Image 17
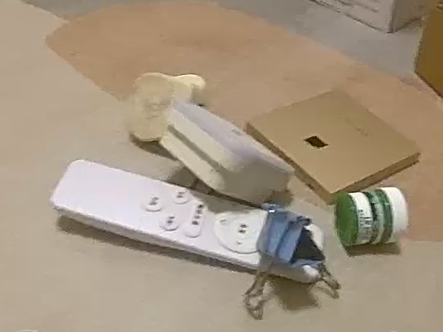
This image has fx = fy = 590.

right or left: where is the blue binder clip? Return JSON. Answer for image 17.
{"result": "right"}

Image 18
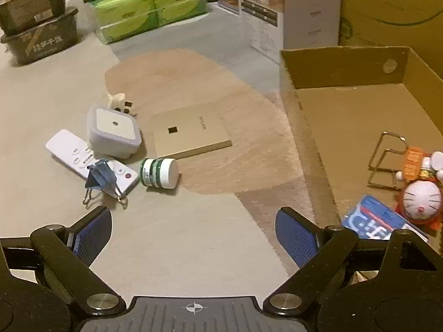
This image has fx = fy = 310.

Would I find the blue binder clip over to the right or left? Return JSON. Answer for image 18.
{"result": "left"}

